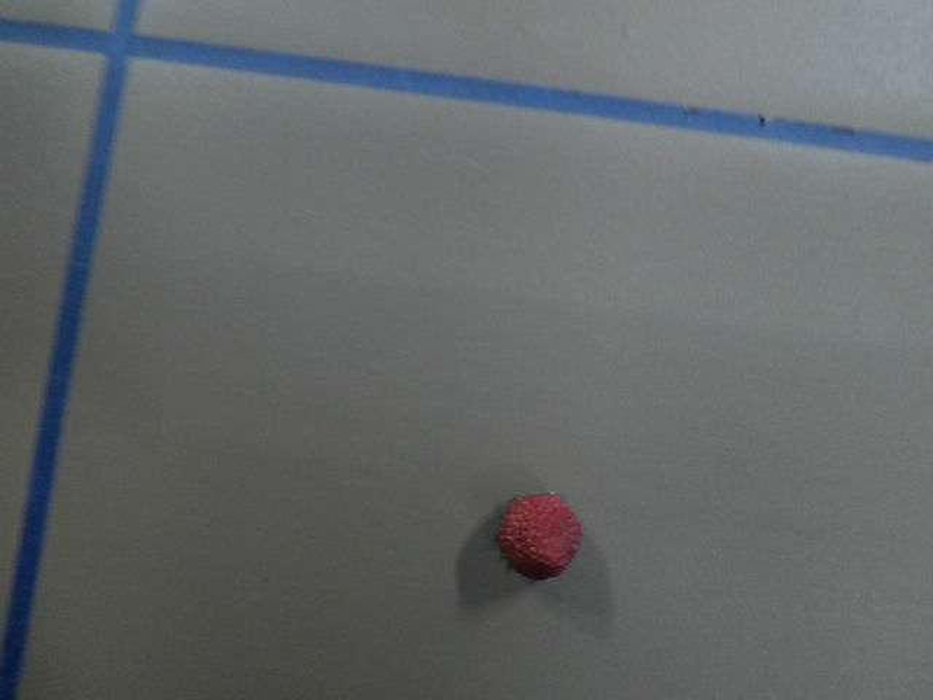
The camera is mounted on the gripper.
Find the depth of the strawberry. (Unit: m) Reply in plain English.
The photo places the strawberry at a depth of 0.235 meters.
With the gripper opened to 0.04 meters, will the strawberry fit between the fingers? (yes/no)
yes
